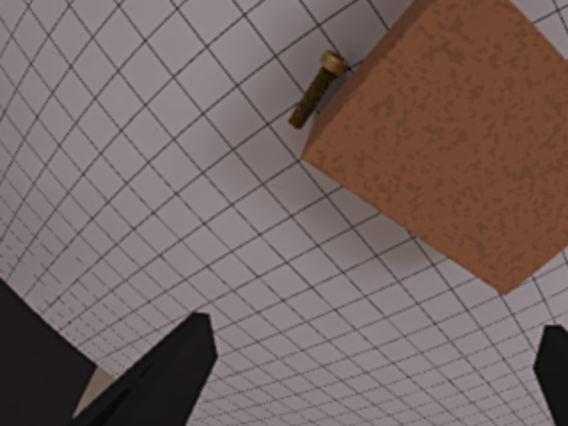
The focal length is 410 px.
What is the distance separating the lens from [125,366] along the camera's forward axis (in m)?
0.361

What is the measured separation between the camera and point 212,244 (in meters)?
0.243

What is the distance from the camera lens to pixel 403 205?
0.507 ft

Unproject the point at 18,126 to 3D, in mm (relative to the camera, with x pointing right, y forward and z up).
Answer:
(-179, 227, 53)

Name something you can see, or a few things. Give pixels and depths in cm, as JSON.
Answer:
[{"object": "bolt", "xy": [318, 87], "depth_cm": 16.7}, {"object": "box", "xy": [474, 134], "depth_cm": 13.2}]

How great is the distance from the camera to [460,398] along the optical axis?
296 mm

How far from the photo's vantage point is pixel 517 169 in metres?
0.135

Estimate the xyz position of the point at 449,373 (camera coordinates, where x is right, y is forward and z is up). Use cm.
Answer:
(12.3, 27.7, -12.7)

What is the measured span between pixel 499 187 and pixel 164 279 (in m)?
0.219

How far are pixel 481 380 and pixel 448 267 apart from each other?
0.442 feet

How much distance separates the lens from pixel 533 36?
107mm

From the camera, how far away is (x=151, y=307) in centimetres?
29.4

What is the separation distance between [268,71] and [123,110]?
8.5 cm

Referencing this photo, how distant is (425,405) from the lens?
0.309 m
